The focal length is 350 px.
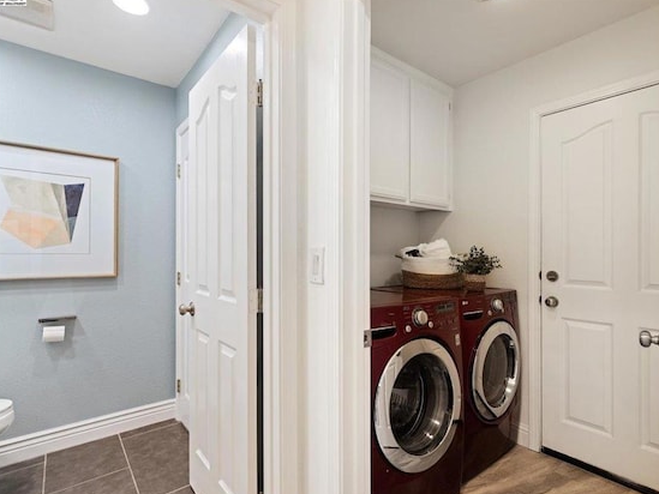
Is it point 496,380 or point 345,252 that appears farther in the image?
point 496,380

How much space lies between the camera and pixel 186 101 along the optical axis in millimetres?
2474

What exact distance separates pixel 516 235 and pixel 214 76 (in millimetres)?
1996

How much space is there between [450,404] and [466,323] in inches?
16.0

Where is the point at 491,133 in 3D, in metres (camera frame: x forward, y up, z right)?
(2.39, 0.78, 1.12)

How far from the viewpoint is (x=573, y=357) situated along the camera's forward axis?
2.01 meters

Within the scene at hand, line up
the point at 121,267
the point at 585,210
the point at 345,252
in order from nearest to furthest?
the point at 345,252
the point at 585,210
the point at 121,267

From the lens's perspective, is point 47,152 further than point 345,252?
Yes

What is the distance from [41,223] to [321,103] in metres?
2.05

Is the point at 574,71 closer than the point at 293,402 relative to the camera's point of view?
No

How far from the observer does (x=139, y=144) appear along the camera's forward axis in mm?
2536

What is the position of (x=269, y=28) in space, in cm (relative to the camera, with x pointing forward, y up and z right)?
(126, 79, -21)

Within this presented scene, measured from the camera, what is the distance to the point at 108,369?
7.81 ft

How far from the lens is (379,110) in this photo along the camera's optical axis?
6.80 ft

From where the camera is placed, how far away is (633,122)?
181 cm

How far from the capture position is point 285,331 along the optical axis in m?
1.25

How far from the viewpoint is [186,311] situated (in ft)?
5.96

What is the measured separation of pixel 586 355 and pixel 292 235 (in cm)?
186

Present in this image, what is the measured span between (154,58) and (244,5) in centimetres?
141

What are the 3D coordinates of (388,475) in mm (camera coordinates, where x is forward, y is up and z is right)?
(1347, -892, 230)

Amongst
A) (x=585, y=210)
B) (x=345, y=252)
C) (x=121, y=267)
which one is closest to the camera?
(x=345, y=252)

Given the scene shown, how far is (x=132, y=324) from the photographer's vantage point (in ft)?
8.16

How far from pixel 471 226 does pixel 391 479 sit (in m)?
1.73
